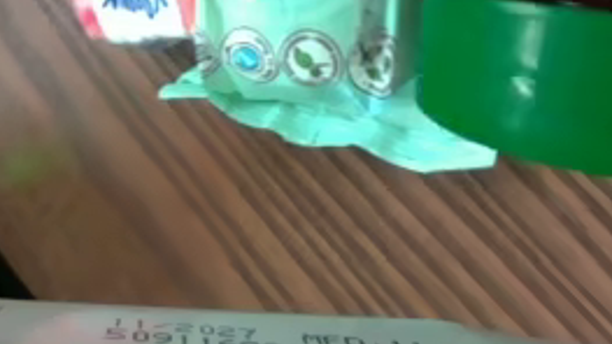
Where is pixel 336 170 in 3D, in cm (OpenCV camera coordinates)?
(0.8, 0.0, 21.4)

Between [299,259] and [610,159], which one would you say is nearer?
[610,159]

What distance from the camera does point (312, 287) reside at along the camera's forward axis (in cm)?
23.1

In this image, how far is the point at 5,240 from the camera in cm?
32.8

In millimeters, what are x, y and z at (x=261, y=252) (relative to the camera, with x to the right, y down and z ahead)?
(-15, 26, 239)

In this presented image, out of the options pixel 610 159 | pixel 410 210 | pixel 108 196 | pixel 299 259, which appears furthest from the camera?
pixel 108 196

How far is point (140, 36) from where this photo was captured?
208mm

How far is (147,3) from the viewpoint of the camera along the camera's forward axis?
19.8cm

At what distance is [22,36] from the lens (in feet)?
0.909

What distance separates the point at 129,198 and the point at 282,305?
7.1 centimetres

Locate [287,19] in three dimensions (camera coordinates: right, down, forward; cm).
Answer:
(-0.4, -3.2, 16.2)

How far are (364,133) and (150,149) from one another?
0.102 m

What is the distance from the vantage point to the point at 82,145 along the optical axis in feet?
0.902

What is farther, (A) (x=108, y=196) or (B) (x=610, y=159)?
(A) (x=108, y=196)

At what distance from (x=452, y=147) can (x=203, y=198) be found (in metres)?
0.101

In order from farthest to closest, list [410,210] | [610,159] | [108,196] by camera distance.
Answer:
[108,196] → [410,210] → [610,159]

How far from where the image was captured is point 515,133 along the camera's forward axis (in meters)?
0.116

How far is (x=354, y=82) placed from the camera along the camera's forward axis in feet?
0.538

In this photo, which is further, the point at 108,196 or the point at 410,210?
the point at 108,196

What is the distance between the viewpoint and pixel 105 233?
283mm

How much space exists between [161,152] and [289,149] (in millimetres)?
54

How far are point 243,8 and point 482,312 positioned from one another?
0.328ft

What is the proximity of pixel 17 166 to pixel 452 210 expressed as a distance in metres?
0.190
